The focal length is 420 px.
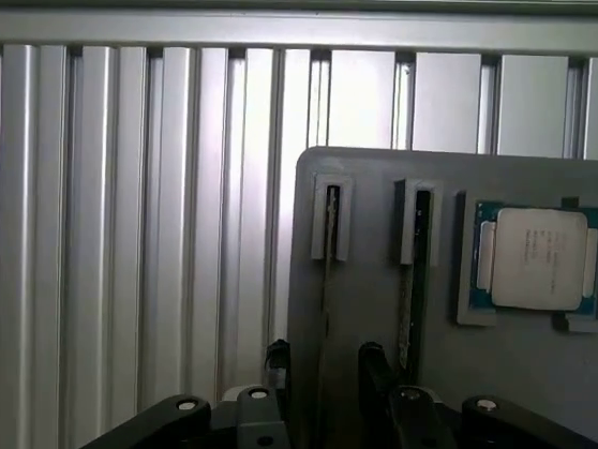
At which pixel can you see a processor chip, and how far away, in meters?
(537, 256), 0.177 meters

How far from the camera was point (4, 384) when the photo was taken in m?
0.20

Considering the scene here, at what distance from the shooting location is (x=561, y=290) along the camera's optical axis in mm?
177

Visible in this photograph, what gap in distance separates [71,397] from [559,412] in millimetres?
230

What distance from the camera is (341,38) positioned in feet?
0.65

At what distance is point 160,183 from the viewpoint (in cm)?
20.0

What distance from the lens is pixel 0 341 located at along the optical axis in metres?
0.20

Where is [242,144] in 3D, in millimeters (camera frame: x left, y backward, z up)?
(27, -199, 38)

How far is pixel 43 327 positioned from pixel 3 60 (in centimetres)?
13.2

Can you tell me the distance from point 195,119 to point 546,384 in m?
0.20

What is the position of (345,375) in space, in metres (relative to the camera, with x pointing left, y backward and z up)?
(-0.021, -0.192, -0.069)

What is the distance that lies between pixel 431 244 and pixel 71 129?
17.6 cm

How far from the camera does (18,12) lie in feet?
0.66

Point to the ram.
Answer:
(324, 283)

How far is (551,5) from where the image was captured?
19.5cm

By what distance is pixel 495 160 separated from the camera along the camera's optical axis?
19.1 centimetres
